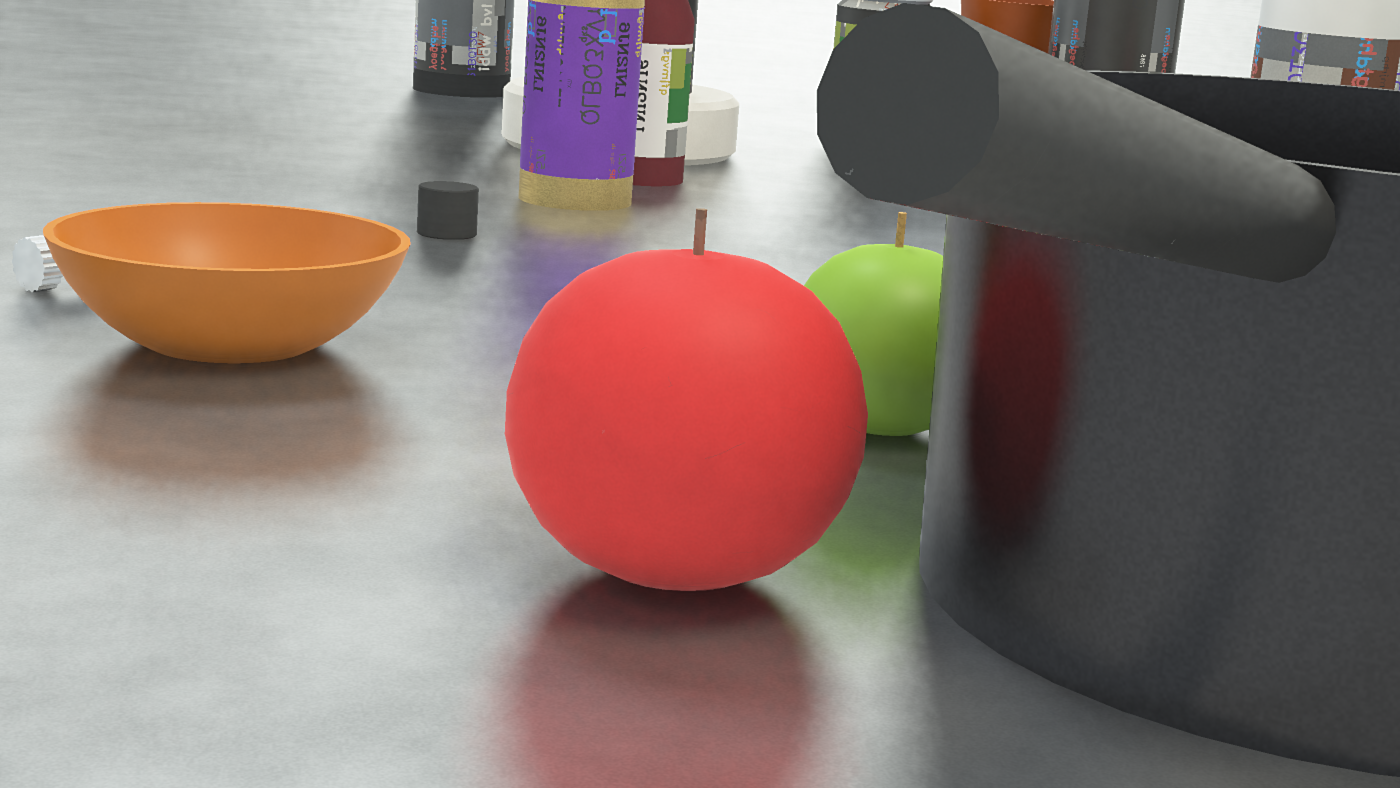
**Question:** What's the distance to the spot at pixel (631, 149) from the camera position? Use cm.
**Answer:** Roughly 93.8cm

**Question:** Depth to the bowl near (226, 297), please. Use cm.
**Answer:** Roughly 57.5cm

**Question:** Checking: how far is the spot at pixel (873, 291) from my camera right now? Use cm.
**Answer:** Roughly 55.6cm

**Question:** Find the distance between the cylinder near (447, 210) and the camera. Use cm.
**Answer:** Roughly 82.8cm

